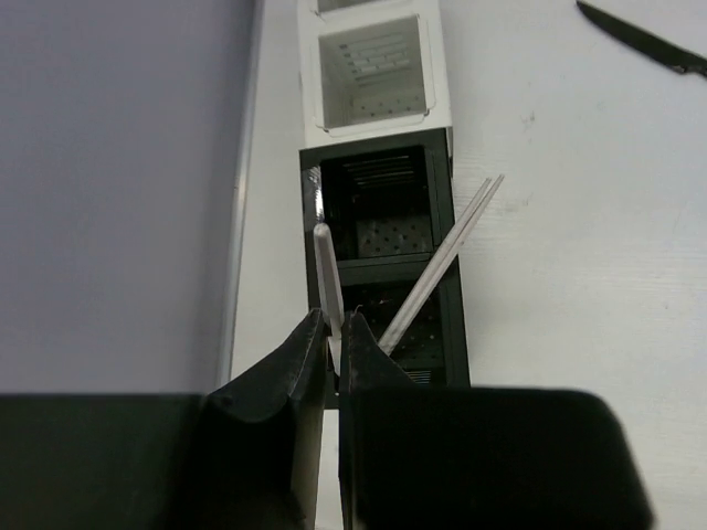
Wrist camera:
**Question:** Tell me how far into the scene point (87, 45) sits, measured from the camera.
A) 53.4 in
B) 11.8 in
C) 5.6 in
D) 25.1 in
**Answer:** B)

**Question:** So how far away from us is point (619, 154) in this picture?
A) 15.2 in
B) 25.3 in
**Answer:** A)

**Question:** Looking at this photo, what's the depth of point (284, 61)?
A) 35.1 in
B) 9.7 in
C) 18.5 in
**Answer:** C)

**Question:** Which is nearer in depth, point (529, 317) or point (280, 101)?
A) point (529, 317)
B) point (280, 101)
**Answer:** A)

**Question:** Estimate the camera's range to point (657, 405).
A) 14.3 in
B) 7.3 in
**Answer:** A)

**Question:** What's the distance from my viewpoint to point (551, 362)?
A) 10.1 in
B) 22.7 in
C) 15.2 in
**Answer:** C)

